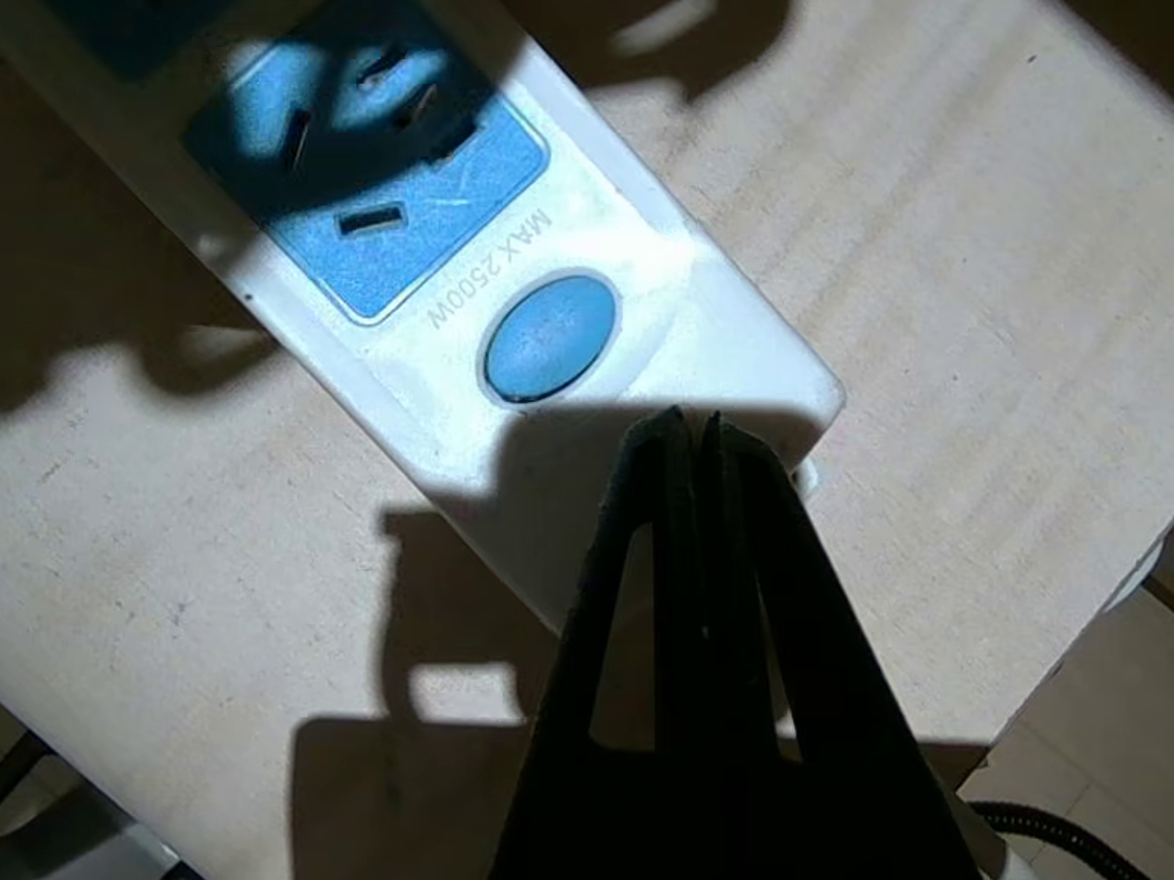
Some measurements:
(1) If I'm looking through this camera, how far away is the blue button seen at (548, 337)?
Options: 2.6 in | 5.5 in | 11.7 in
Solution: 5.5 in
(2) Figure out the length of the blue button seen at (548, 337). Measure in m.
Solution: 0.022 m
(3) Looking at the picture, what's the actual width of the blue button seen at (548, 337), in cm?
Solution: 1.4 cm
